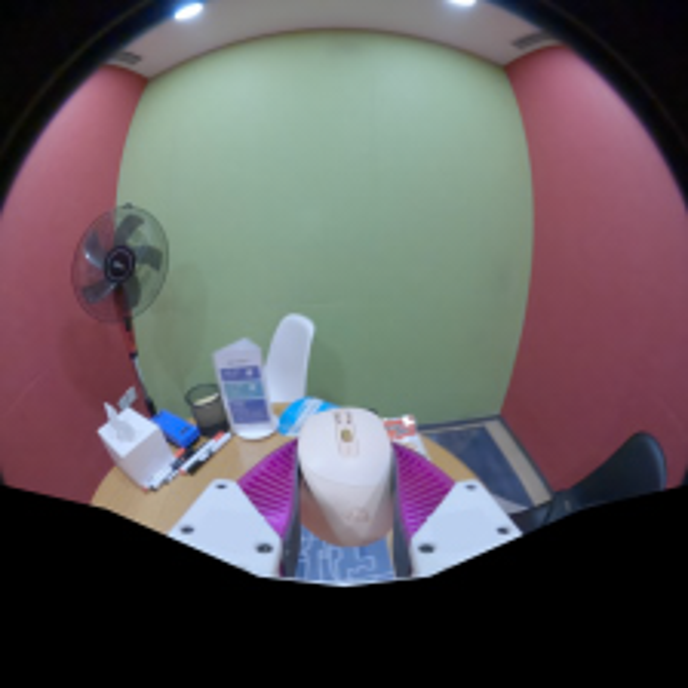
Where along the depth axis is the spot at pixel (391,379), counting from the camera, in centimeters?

I'd say 145.4 centimeters.

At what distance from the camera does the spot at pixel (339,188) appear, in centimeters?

About 106.5 centimeters from the camera.

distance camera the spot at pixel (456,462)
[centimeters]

That's 47.2 centimeters.

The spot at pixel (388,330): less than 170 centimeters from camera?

Yes

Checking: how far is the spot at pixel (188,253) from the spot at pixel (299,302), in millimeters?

Around 628 millimeters, point to point.

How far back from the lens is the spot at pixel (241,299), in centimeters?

123.2 centimeters from the camera.

